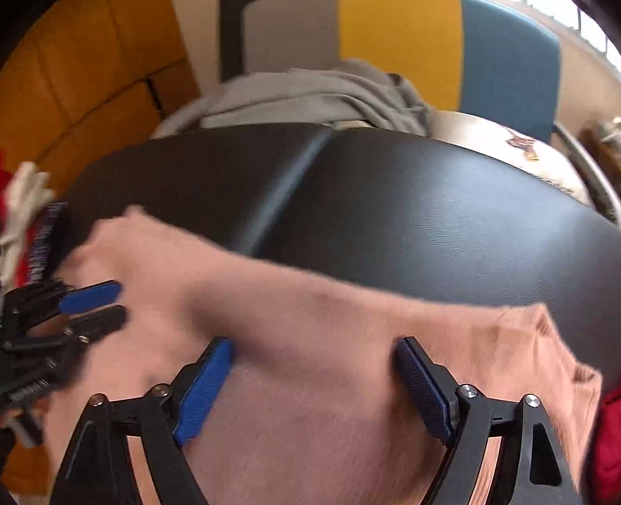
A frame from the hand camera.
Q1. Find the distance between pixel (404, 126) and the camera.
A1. 53.5 cm

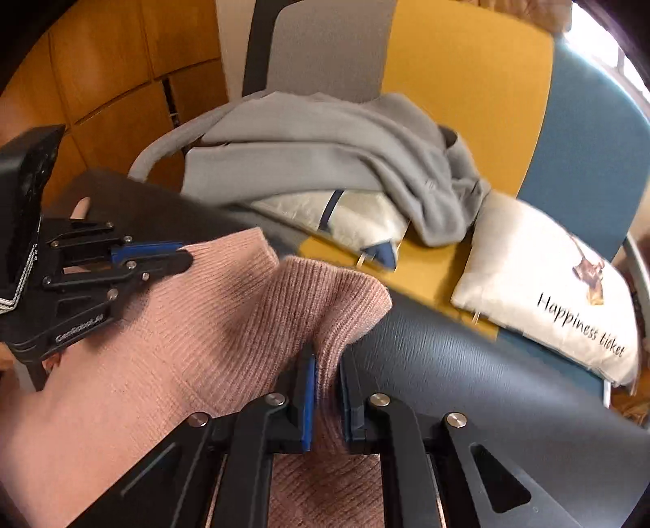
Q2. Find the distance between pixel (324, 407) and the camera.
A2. 9.5 cm

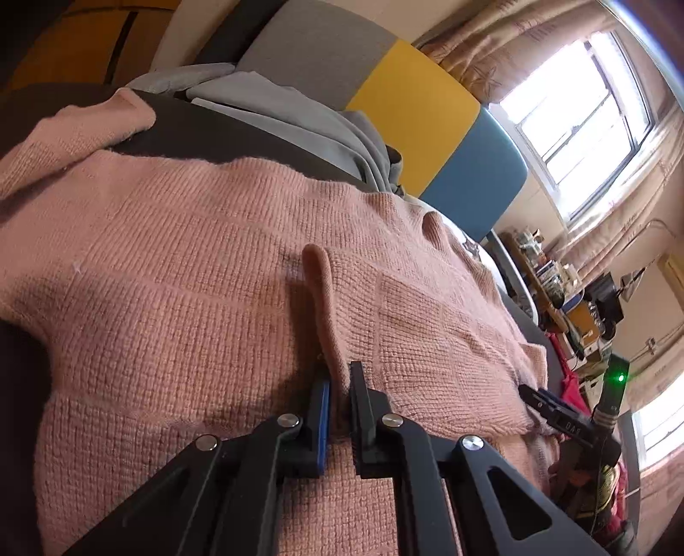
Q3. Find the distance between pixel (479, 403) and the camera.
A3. 15.4 cm

